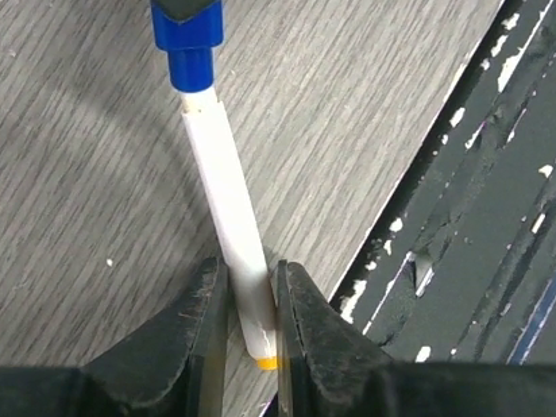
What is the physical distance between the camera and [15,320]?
136 millimetres

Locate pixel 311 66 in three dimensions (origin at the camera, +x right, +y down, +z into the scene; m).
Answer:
(0.009, -0.038, 0.155)

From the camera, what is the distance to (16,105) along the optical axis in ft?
0.433

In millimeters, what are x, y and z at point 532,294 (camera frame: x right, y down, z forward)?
(79, 27, 185)

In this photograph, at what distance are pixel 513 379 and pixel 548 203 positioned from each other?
0.543 feet

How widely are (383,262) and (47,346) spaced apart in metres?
0.092

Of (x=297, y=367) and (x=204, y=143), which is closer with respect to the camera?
(x=297, y=367)

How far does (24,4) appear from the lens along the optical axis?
0.131m

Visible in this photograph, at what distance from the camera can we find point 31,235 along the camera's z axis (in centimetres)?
13.6

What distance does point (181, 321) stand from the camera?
0.099 meters

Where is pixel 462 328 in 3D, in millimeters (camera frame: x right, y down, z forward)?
(55, 36, 178)

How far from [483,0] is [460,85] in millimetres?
25

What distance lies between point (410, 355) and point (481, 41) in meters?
0.095

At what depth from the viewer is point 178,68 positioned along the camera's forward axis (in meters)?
0.110

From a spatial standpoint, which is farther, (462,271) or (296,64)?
(462,271)

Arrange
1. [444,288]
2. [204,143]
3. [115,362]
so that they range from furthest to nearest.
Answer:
[444,288], [204,143], [115,362]

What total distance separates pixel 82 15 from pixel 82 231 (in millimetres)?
51

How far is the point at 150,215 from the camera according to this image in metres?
0.144

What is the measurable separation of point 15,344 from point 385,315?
9.9cm

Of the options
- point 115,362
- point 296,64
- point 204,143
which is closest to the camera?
point 115,362

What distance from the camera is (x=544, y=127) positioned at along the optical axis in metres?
0.182

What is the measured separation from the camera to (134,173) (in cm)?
14.2
